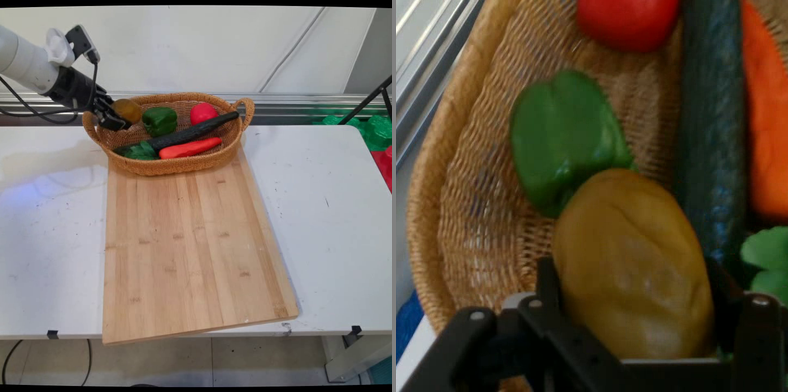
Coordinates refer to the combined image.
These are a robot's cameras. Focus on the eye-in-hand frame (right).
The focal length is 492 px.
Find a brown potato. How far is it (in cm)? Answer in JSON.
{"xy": [632, 261], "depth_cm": 14.9}
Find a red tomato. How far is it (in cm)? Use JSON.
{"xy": [629, 20], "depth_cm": 31.5}
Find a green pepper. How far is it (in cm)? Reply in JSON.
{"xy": [563, 146], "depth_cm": 27.6}
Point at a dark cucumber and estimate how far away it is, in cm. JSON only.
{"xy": [714, 122], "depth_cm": 28.2}
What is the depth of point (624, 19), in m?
0.315
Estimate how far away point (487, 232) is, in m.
0.313
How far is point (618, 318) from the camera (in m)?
0.143
